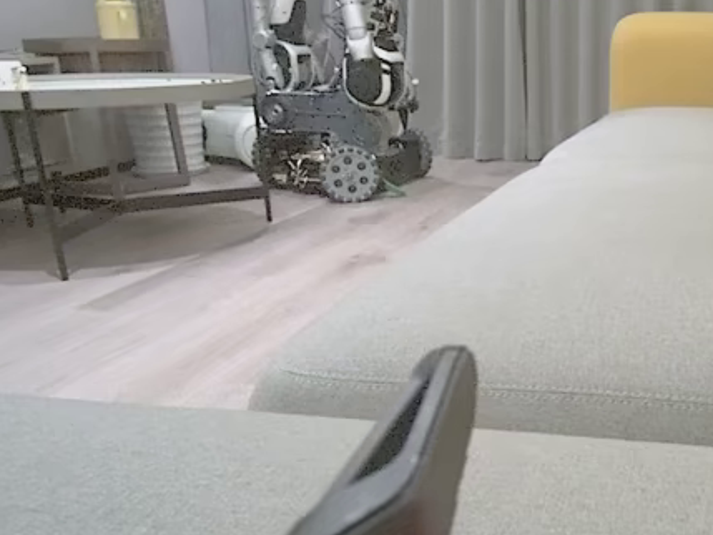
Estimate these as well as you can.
How far is the spot at pixel (x=275, y=211) from where the picture was taken? Use m. No need to be exact. Answer: It's roughly 2.9 metres from the lens.
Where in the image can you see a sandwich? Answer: I don't see a sandwich.
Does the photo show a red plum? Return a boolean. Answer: False
distance camera the spot at pixel (x=429, y=60)
Use m. No need to be exact. Answer: 3.9 metres or so.
